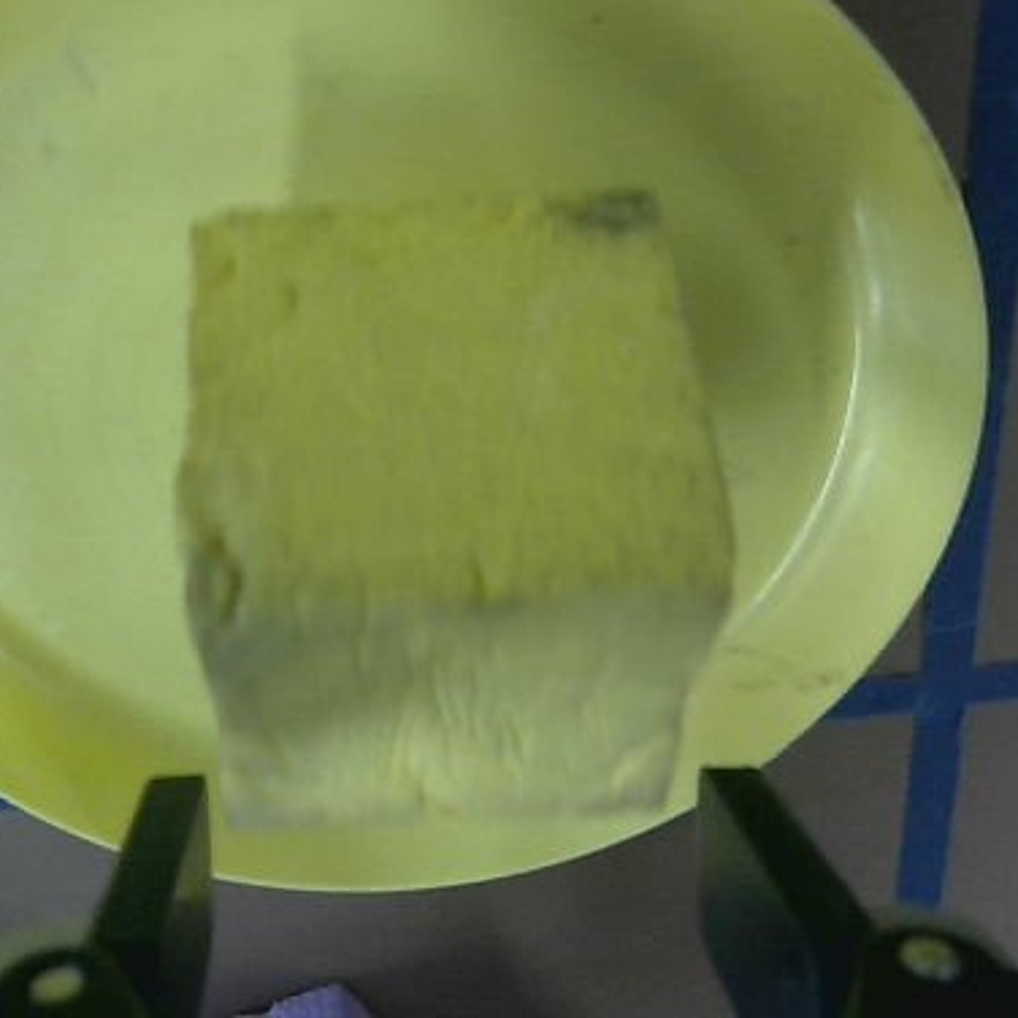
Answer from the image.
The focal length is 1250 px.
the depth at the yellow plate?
The yellow plate sits about 190 millimeters away.
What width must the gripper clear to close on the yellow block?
I'd estimate 60 millimeters.
